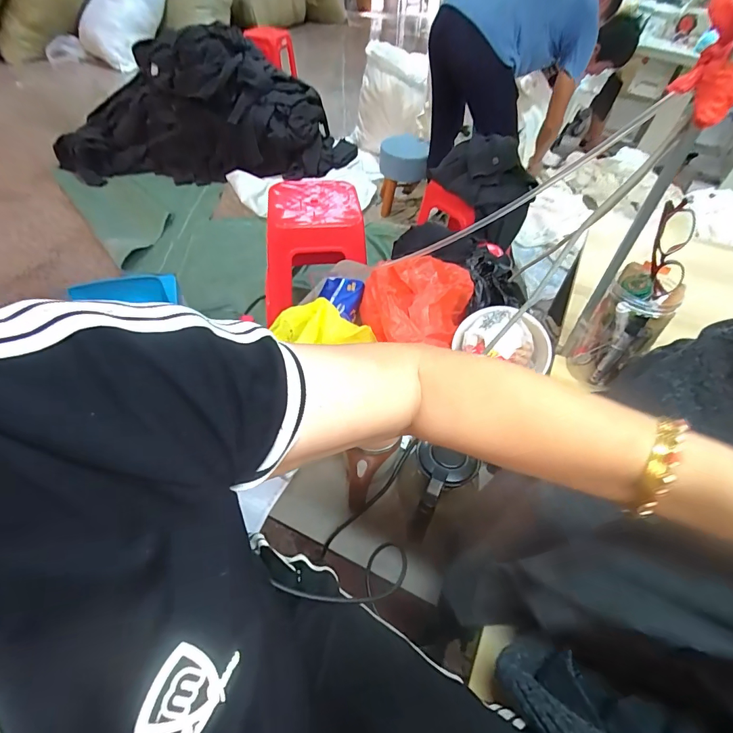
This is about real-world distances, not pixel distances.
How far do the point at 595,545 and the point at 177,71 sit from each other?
9.522 ft

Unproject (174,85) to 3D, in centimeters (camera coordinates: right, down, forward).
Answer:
(-102.4, -149.8, 212.0)

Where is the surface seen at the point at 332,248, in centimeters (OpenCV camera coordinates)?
(-10.6, -36.9, 124.7)

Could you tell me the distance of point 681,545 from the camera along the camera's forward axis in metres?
0.263

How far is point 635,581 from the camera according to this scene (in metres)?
0.267

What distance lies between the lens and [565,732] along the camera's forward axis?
0.815 ft

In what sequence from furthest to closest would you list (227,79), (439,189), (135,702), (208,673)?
(227,79) → (439,189) → (208,673) → (135,702)

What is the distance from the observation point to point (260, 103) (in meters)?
2.244

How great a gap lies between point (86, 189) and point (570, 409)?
9.466ft

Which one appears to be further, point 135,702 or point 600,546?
point 600,546

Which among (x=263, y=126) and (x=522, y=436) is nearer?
(x=522, y=436)

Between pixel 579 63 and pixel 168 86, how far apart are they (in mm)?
1987

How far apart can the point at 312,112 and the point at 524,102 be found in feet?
3.902

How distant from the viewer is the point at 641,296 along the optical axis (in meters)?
0.477

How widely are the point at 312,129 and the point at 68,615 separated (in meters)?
2.695

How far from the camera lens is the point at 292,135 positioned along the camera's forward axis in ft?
7.595

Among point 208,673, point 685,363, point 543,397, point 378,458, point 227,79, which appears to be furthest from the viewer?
point 227,79

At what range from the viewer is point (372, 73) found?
7.118 ft

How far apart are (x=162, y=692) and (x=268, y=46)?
290.4 centimetres

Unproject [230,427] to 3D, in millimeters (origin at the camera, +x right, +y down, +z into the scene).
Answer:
(-63, 28, 185)

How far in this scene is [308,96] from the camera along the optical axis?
2.432 metres

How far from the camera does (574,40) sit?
4.805 ft
